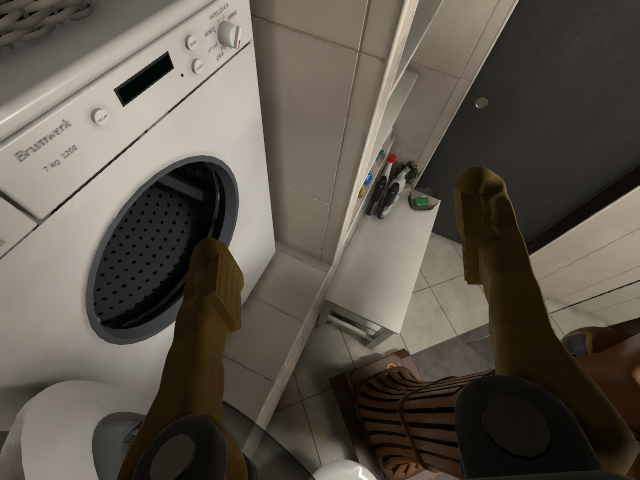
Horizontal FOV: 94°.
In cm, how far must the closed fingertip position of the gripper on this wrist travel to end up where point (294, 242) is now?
96.7

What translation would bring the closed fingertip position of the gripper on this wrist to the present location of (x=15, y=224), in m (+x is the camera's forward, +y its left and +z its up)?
(0.129, 0.279, 0.010)

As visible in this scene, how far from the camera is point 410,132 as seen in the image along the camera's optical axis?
4.778 feet

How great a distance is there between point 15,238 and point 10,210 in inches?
1.13

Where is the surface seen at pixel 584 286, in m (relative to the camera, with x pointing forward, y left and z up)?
(1.772, -1.580, -0.278)

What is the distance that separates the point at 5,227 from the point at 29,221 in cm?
1.8

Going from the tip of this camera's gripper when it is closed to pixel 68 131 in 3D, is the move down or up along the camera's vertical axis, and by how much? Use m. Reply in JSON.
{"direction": "up", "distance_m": 0.097}

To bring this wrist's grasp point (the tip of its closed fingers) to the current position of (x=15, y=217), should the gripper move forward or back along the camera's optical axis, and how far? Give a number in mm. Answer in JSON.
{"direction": "forward", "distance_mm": 127}

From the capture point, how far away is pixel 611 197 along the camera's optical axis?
1.331 metres

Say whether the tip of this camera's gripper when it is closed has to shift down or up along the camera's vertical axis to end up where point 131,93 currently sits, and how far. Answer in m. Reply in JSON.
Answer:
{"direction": "up", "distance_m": 0.153}

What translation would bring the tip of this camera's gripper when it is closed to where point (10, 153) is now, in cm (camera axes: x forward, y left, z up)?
(10.6, 26.0, 6.7)

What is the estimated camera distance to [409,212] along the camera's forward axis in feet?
5.325

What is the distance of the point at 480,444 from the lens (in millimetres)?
47

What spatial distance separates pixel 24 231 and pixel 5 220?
20 millimetres

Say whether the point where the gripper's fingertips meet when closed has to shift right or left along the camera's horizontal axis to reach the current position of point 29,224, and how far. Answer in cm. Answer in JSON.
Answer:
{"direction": "left", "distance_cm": 27.7}

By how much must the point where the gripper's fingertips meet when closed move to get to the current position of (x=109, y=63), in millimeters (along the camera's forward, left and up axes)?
(150, 211, 166)

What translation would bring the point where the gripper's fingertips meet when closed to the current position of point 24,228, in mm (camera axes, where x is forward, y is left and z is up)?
(137, 280, 7)

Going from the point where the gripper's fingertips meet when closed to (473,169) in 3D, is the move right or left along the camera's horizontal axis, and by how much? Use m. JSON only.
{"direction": "right", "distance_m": 0.049}

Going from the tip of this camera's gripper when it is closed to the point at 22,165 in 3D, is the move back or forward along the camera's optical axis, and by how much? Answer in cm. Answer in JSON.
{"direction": "forward", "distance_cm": 11.8}

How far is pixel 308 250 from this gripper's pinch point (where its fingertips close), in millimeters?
967
